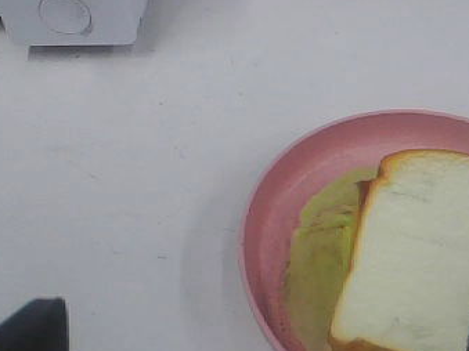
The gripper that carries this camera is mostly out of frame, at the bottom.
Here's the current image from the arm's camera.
my fingertips and the pink plate at 277,220, less than 70 centimetres apart? -> Yes
my fingertips and the sandwich at 447,264, less than 60 centimetres apart? -> Yes
